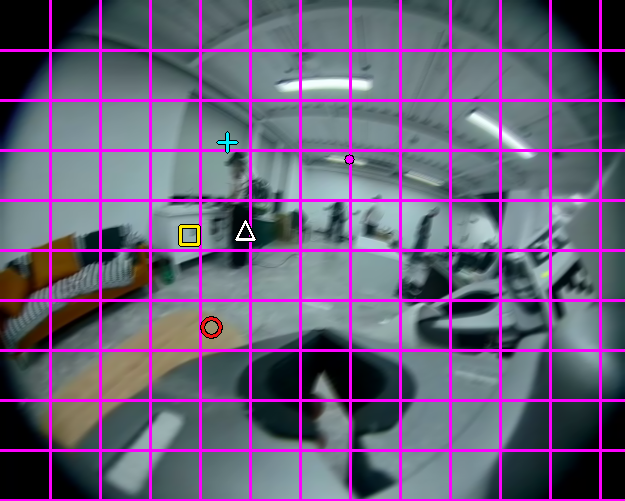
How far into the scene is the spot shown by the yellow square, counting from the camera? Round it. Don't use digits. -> One hundred forty-seven centimetres
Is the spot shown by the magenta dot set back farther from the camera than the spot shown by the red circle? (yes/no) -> Yes
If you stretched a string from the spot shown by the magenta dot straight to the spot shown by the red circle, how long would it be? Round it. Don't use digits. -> Four hundred fifty-six centimetres
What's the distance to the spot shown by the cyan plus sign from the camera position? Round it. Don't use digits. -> Two hundred two centimetres
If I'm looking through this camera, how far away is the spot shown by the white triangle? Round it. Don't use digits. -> One hundred eighty-three centimetres
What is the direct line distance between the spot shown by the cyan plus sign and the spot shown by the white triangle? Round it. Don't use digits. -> One hundred eighty-one centimetres
